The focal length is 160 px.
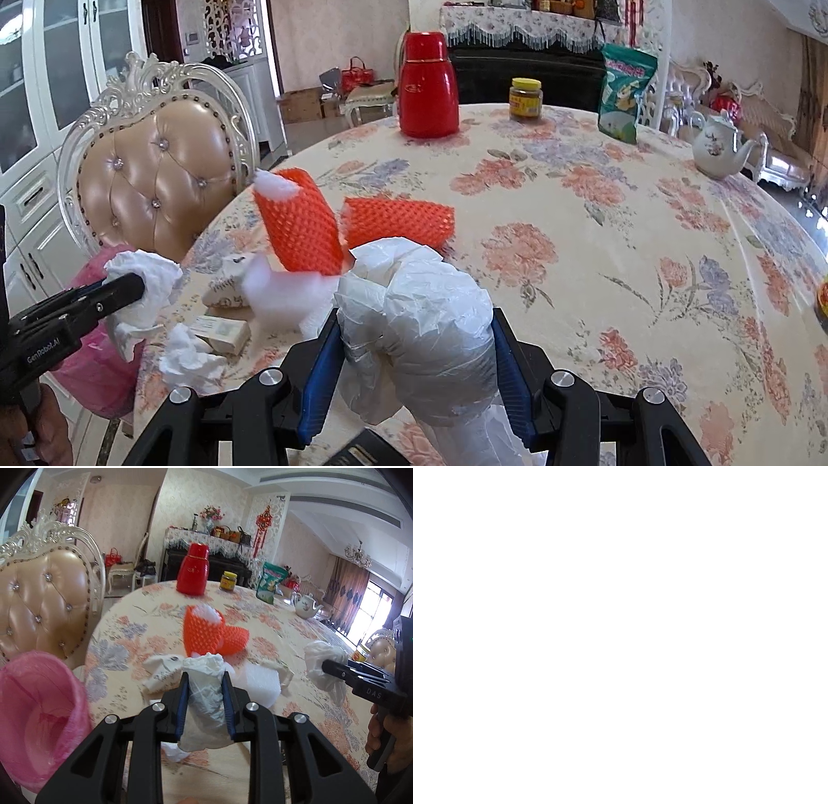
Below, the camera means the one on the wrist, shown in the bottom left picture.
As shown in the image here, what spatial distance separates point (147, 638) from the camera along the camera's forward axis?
14.42 inches

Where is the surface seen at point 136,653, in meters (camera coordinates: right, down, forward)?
(-0.147, 0.031, 0.314)

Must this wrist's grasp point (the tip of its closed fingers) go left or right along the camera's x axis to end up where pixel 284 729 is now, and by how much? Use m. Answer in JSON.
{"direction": "right", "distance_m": 0.039}

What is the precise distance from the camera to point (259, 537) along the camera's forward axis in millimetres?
2354

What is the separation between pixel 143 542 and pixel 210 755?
2888 mm

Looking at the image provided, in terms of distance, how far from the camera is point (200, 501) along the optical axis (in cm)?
203.7

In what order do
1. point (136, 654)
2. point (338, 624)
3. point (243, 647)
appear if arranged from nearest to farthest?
point (136, 654) < point (243, 647) < point (338, 624)

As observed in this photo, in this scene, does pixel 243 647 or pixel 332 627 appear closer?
pixel 243 647

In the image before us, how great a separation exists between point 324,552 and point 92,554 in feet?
20.109

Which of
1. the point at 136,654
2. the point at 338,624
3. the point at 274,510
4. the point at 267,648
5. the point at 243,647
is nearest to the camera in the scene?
the point at 136,654

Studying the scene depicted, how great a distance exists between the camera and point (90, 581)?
0.412m

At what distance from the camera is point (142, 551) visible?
2.436 m

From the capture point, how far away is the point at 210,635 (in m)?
0.268

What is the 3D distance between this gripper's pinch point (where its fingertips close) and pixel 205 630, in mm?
141

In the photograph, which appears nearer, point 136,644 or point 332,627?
point 136,644

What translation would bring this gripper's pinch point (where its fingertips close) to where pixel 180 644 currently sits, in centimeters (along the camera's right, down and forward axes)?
(-5.9, -1.9, 24.7)

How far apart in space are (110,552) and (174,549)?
82.46 inches

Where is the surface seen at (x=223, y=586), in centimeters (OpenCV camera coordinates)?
(10.7, -30.1, 89.3)

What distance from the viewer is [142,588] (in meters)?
0.648

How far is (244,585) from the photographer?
111.66 inches

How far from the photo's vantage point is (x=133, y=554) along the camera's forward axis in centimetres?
318.9

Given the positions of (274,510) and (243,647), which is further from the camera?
(274,510)

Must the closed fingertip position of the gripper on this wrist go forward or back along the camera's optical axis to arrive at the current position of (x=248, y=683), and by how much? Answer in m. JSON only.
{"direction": "forward", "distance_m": 0.107}

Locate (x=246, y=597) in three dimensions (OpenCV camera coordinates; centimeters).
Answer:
(24.4, -24.1, 90.6)

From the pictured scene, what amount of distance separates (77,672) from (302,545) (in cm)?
516.5

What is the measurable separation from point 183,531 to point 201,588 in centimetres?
194.3

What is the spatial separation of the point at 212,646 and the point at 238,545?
2.798 metres
